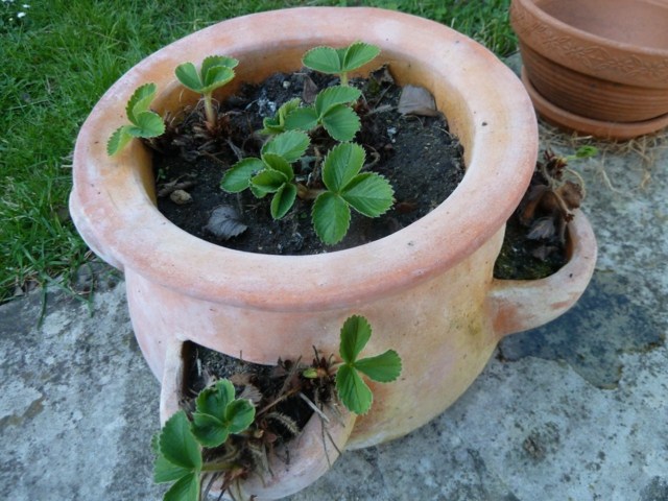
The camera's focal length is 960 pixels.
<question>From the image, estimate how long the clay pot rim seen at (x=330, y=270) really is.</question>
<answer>~34.2 cm.</answer>
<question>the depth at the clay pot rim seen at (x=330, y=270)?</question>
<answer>~66.2 cm.</answer>
